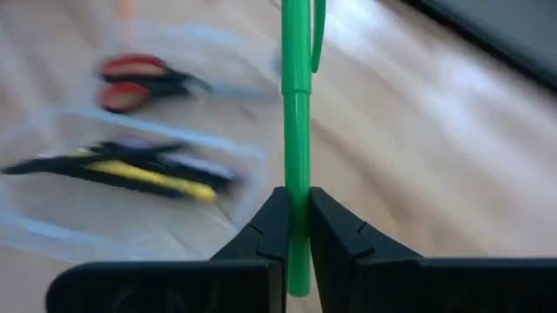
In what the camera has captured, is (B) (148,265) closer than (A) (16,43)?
Yes

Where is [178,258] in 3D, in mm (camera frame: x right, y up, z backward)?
(-82, -84, -234)

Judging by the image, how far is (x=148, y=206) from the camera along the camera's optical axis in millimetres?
252

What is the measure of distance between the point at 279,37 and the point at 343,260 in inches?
13.27

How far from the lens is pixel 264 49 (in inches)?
13.46

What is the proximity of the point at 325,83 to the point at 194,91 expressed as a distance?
5.76 inches

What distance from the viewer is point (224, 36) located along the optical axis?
1.145 ft

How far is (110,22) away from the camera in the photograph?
350 millimetres

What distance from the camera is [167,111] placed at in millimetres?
297

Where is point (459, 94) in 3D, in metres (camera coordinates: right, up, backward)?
(0.211, 0.073, -0.326)

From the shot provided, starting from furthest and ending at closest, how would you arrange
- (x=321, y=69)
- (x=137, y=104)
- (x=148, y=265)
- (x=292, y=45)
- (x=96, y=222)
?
1. (x=321, y=69)
2. (x=137, y=104)
3. (x=96, y=222)
4. (x=292, y=45)
5. (x=148, y=265)

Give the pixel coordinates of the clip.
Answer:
(318, 35)

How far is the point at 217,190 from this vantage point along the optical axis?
25.7 cm

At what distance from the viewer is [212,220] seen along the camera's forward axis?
0.25m

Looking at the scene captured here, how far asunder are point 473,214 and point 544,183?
0.09 m

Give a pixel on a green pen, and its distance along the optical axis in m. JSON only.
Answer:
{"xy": [296, 105], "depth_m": 0.103}

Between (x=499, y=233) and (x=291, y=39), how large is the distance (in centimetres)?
27.5

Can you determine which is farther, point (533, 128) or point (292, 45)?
point (533, 128)

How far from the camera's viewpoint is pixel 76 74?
312 millimetres
